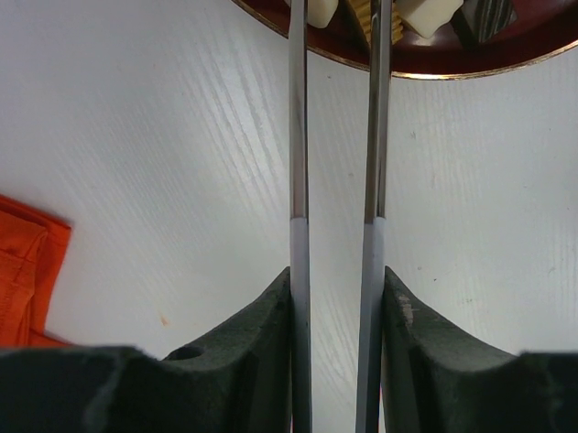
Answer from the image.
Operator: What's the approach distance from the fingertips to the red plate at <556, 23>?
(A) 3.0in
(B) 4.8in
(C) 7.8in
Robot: B
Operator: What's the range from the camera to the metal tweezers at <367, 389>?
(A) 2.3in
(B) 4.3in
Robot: B
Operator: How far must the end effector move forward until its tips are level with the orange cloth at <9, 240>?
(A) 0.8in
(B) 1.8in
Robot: B
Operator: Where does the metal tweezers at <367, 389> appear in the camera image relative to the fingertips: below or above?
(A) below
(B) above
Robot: A
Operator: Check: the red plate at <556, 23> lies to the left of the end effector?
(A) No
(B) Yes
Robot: A
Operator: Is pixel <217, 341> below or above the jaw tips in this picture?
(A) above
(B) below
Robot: B
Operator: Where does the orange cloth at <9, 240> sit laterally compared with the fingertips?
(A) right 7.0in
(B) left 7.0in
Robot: B
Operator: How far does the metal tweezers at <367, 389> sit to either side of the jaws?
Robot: Right 0.3in.
